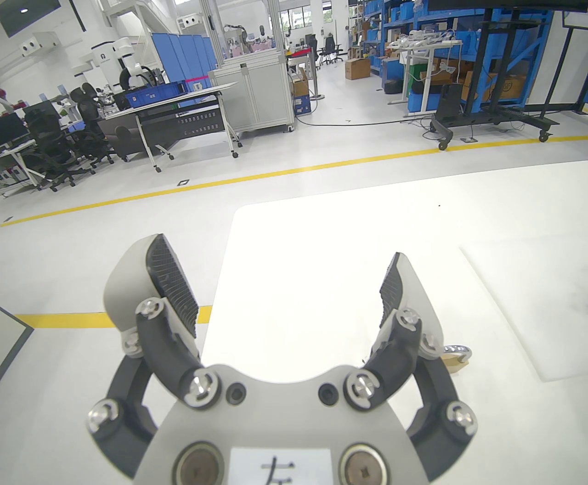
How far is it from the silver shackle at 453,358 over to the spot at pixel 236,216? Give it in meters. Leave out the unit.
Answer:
0.432
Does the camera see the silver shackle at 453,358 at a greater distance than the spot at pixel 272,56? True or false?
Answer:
false
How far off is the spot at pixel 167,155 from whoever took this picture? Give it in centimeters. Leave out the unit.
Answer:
308.2
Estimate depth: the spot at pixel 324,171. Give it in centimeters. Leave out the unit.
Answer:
202.4
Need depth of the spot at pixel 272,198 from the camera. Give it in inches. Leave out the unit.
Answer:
72.3
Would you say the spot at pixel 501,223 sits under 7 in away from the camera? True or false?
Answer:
false
